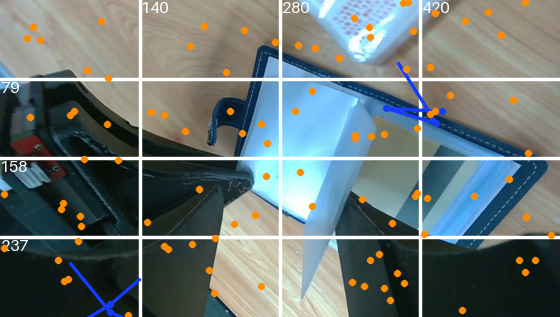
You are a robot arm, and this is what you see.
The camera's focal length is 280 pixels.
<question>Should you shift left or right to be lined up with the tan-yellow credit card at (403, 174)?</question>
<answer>Going by the photo, right.</answer>
